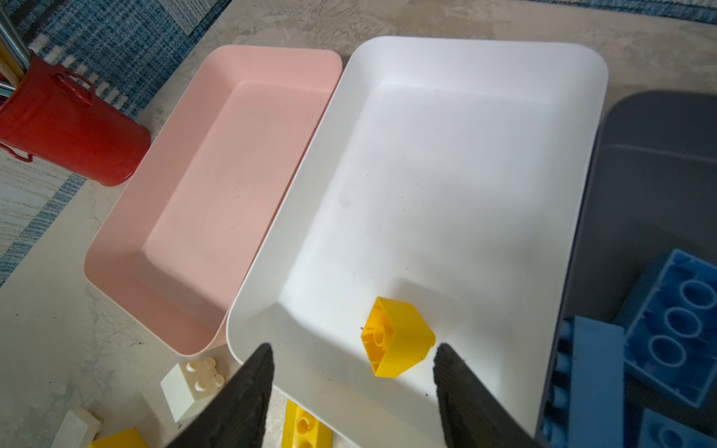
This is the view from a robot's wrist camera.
Q1. In the image, does the yellow brick at 396,337 appear up or down from the white tray at 445,175? Return JSON.
A1. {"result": "down"}

Q2. Down or up: in the picture, where is the pink tray at 233,175 compared with the yellow brick at 396,337? Return JSON.
A2. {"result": "up"}

Q3. Thinking about the yellow brick at 396,337, would the pink tray at 233,175 need to go farther away from the camera or closer to the camera to end up in the same spot? Return JSON.
A3. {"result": "closer"}

